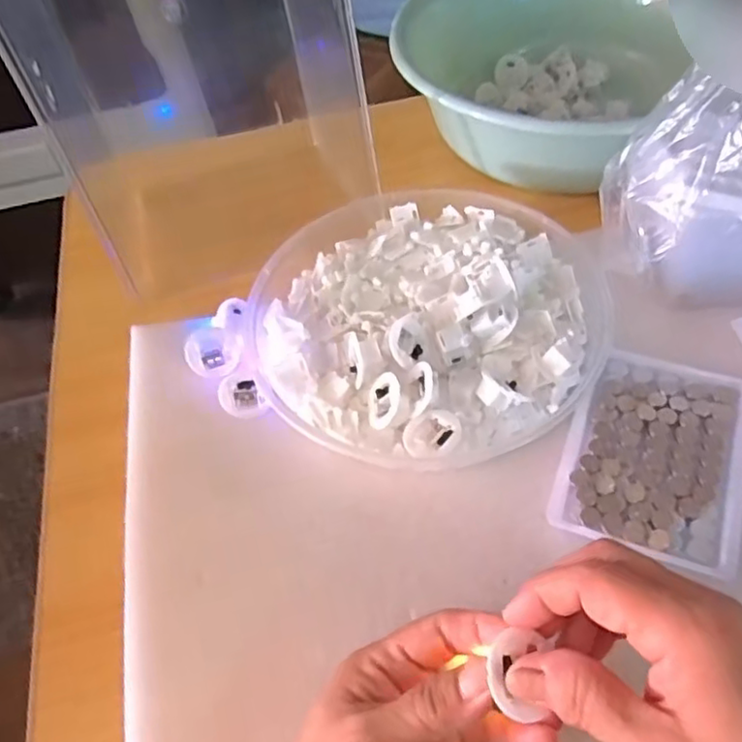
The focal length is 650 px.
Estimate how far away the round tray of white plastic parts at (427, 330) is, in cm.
42.5
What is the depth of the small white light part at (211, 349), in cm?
42.8
